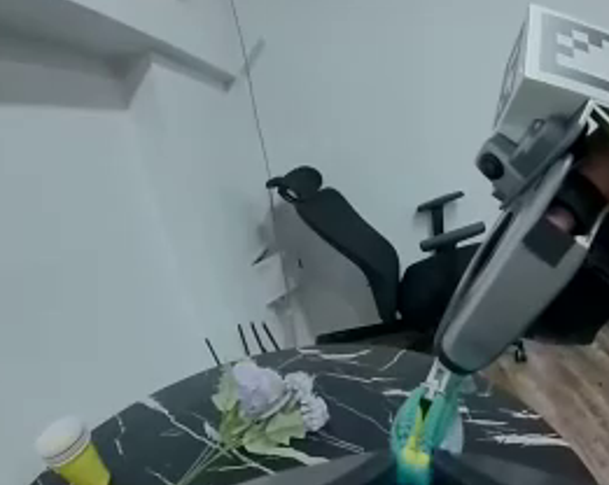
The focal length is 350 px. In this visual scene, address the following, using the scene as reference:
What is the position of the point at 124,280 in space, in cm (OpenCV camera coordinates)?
(-47.6, 9.3, 93.0)

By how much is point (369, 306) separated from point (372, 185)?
0.662 m

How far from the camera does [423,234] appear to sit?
5.894ft

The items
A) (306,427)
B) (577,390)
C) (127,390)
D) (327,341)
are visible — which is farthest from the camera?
(327,341)

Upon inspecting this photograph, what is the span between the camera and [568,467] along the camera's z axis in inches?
9.53

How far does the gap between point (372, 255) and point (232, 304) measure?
0.611 metres

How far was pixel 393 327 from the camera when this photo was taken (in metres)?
1.573

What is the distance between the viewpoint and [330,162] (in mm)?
1770

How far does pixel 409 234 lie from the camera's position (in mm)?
1810

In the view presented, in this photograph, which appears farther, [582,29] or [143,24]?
[143,24]

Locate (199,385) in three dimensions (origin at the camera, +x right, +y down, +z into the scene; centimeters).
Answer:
(-20.4, 26.0, 63.8)

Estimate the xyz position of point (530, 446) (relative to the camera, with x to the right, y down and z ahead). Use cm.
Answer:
(23.4, 22.3, 28.7)

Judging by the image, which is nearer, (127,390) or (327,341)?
(127,390)

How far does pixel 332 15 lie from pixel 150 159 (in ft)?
3.683

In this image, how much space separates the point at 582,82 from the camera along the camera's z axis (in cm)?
11.8

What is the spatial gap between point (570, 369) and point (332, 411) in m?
1.434

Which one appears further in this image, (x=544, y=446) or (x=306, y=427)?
(x=306, y=427)

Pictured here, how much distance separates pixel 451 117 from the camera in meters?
1.622

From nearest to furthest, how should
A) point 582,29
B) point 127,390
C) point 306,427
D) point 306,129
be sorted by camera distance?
point 582,29
point 306,427
point 127,390
point 306,129

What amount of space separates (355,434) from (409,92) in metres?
1.632

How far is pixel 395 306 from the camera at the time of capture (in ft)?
4.984

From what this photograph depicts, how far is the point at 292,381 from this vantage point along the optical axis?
18.10 inches

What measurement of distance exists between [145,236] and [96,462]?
0.721 m
